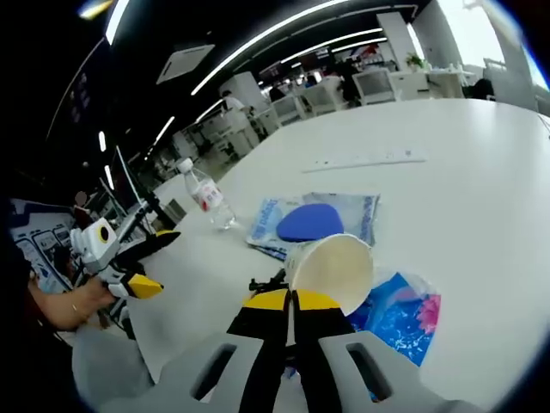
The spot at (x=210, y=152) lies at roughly four hundred ninety-seven centimetres from the camera.
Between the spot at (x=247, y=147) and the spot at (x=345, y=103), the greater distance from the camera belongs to the spot at (x=247, y=147).
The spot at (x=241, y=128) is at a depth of three hundred twenty centimetres.
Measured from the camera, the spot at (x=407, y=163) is twenty-nine centimetres away.
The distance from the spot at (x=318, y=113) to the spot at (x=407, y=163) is two hundred thirty-five centimetres.
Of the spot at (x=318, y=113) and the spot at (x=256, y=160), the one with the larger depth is the spot at (x=318, y=113).
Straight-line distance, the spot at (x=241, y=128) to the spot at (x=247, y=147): fifty centimetres.
